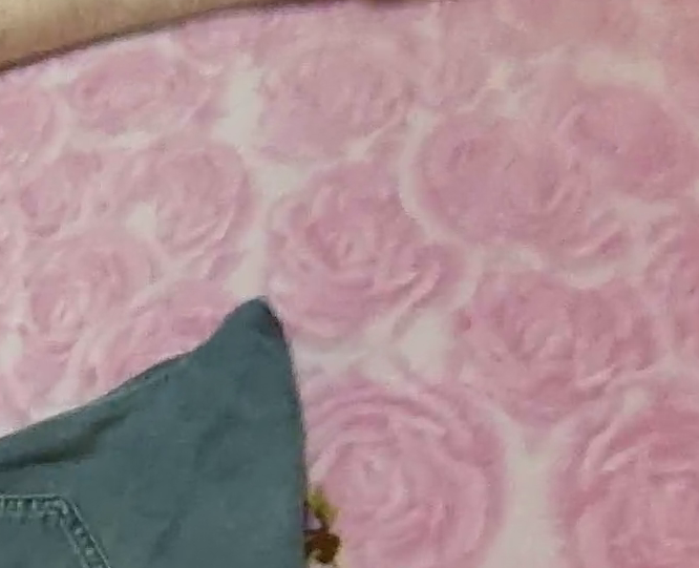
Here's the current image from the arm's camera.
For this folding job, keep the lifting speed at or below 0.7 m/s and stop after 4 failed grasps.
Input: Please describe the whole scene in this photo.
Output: A blue-grey denim-like item with a stitched seam lies in the lower left on a fabric covered in large pink roses. A small yellow and brown shape shows beside its right edge. A smooth tan shape, possibly part of an arm, crosses the top left corner.
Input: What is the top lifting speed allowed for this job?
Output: 0.7 m/s
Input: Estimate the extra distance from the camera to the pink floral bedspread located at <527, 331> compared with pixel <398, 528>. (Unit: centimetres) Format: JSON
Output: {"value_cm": 6.8}
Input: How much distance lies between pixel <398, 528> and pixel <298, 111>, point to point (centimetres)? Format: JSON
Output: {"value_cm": 32.4}
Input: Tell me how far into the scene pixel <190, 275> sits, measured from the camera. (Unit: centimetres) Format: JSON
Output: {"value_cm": 48.6}
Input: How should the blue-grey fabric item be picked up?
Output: Pinch its pointed top corner gently and lift it slowly, without catching the fabric underneath.
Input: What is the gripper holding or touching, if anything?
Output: Nothing that can be seen; no gripper is clearly in view.
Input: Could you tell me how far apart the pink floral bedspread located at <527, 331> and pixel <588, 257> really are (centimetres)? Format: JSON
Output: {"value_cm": 7.0}
